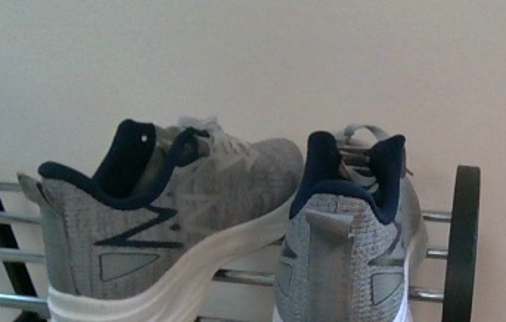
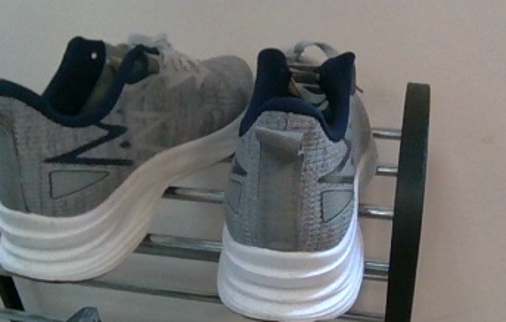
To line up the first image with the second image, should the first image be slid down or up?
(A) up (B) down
(A) up
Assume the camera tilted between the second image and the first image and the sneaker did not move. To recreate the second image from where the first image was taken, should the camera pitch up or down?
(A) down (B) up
(A) down
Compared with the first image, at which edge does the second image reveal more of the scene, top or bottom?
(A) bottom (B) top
(A) bottom
